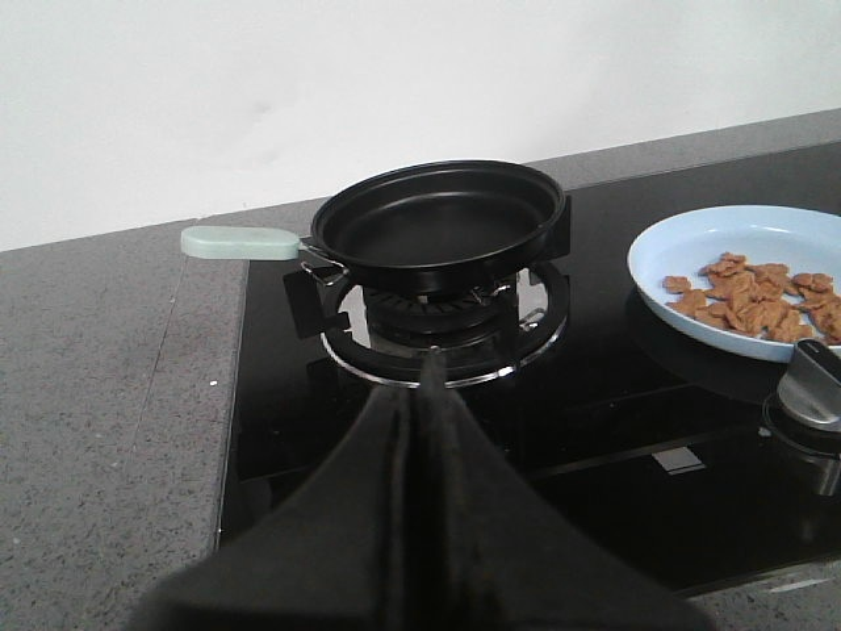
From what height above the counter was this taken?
265mm.

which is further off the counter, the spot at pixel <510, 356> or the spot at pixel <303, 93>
The spot at pixel <303, 93>.

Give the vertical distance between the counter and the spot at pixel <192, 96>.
122mm.

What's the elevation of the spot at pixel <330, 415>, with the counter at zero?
0mm.

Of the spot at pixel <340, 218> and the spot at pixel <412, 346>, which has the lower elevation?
The spot at pixel <412, 346>.

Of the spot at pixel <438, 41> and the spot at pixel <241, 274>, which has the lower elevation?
The spot at pixel <241, 274>.

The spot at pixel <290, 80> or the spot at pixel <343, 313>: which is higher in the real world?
The spot at pixel <290, 80>.

